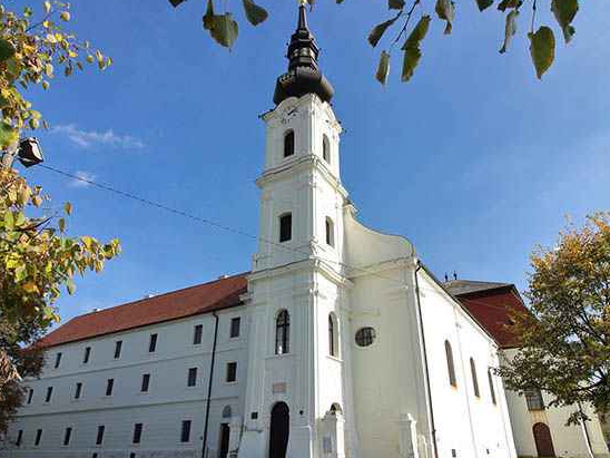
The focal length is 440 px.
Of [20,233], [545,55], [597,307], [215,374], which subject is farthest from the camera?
[215,374]

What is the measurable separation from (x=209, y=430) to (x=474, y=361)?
17112 millimetres

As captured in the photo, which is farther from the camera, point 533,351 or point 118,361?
point 118,361

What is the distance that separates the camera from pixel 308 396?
1802 centimetres

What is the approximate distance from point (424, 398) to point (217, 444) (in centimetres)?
1266

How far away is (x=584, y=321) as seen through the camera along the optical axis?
10.5 metres

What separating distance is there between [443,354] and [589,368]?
1412cm

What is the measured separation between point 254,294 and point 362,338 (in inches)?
231

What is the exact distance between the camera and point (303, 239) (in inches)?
878

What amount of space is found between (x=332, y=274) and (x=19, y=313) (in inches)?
730

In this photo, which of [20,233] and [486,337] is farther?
[486,337]

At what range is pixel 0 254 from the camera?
3.54 metres

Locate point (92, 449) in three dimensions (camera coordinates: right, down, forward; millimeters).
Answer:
(-14232, 14853, 29404)

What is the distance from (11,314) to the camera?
12.1 ft

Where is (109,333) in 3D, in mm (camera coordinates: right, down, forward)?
(-14742, 7962, 33419)

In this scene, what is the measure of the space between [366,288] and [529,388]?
1231 centimetres

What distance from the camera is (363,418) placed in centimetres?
2012

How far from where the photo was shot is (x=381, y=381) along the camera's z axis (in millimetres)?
20570

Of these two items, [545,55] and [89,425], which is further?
[89,425]

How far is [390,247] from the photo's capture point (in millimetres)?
23461

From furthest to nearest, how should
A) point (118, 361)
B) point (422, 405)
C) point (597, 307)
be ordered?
point (118, 361) → point (422, 405) → point (597, 307)

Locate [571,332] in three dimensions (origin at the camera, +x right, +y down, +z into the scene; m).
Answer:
(6.50, 2.54, 10.65)

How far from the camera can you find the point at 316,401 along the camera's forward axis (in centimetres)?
1795
